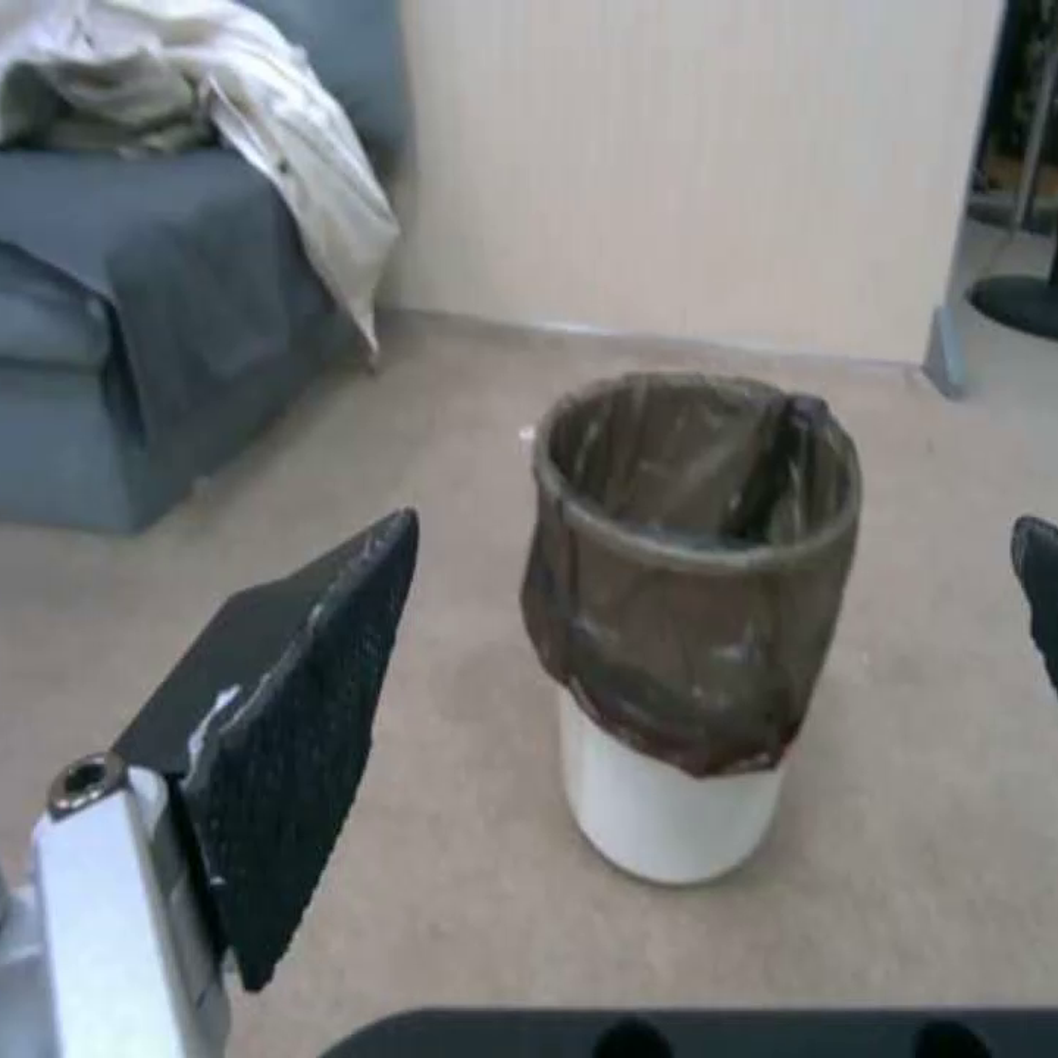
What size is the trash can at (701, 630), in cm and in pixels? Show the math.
Physical size ≈ 22.7 cm
Opposite edges: (524, 615), (830, 641)
Size in pixels = √((830 − 524)² + (641 − 615)²) = 307 px
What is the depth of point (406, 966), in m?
0.493
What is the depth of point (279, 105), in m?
1.053
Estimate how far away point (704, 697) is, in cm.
47.2
